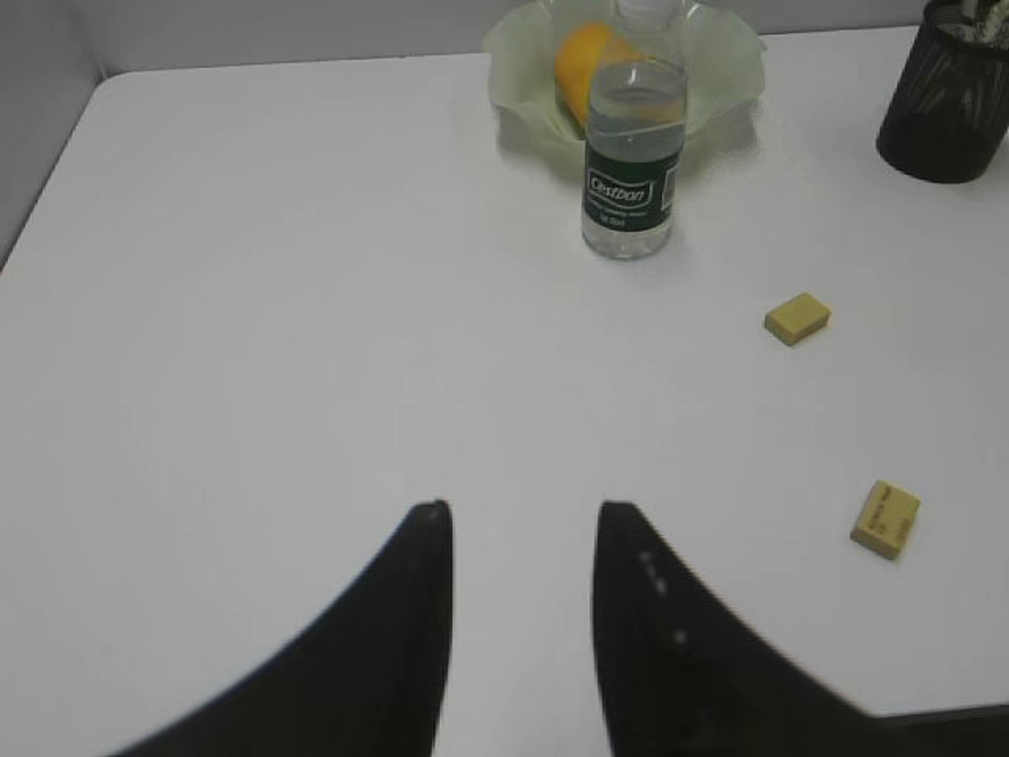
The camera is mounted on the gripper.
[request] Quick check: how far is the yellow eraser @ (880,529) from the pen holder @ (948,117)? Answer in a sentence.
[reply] The real-world distance between the yellow eraser @ (880,529) and the pen holder @ (948,117) is approximately 31.2 centimetres.
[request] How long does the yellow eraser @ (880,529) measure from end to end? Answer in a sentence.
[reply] The object referred to as the yellow eraser @ (880,529) is roughly 3.3 centimetres long.
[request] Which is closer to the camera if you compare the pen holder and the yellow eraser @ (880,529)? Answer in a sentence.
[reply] Checking the pen holder against the yellow eraser @ (880,529), the one with less depth is the yellow eraser.
